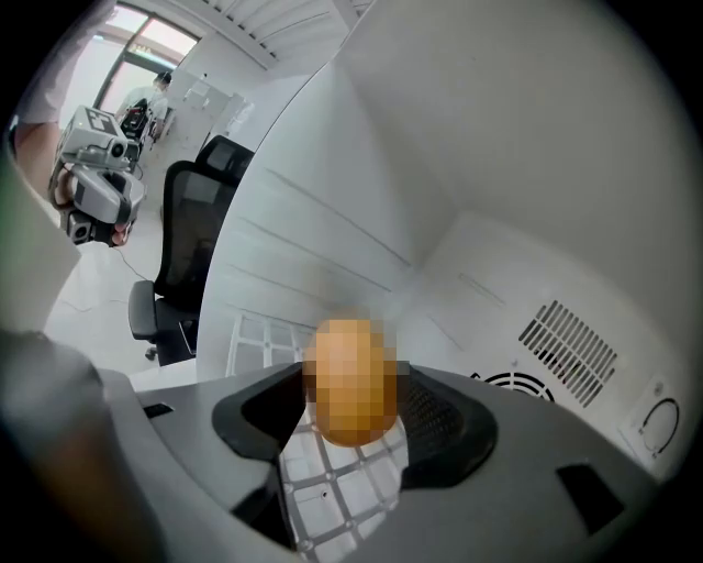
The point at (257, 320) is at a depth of 0.144 meters.
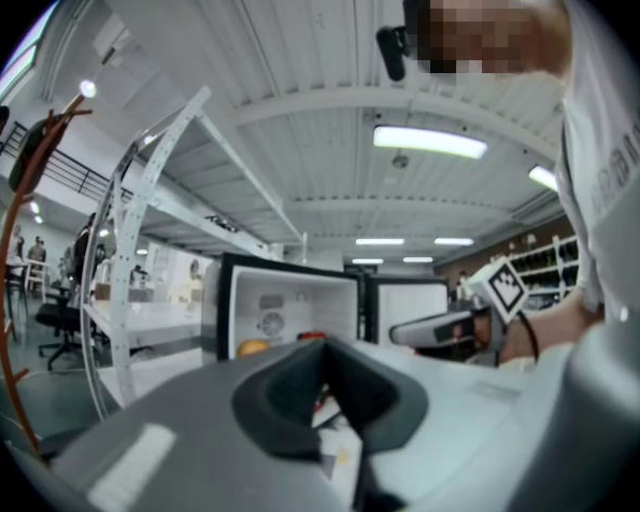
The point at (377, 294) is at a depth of 0.479 meters.
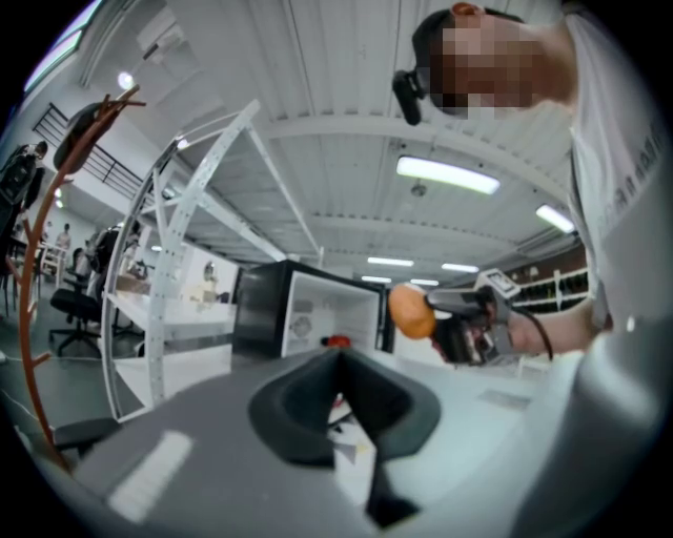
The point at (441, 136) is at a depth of 1.046 meters.
